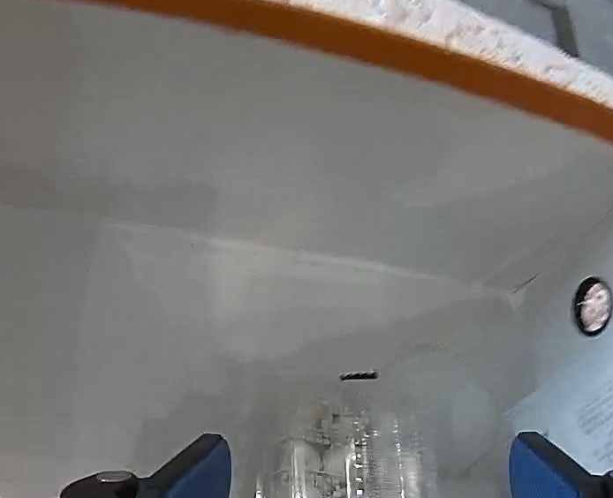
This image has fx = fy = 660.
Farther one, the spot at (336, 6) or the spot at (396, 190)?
spot at (336, 6)
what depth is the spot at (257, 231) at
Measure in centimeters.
25.1
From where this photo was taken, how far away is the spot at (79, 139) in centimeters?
20.3
